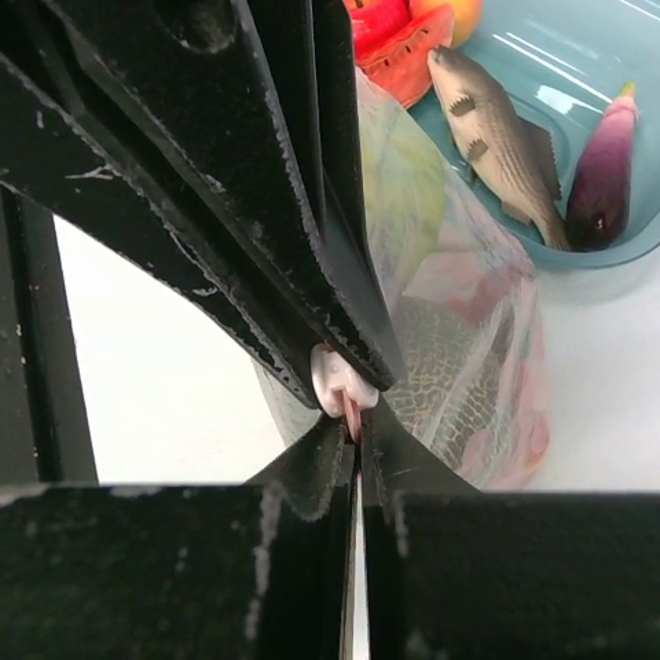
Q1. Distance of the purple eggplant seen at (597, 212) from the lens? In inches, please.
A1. 16.0 inches

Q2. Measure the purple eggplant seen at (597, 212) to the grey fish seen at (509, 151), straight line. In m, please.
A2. 0.082 metres

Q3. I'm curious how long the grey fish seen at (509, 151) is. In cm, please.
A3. 16.7 centimetres

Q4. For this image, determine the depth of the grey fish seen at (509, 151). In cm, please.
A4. 42.7 centimetres

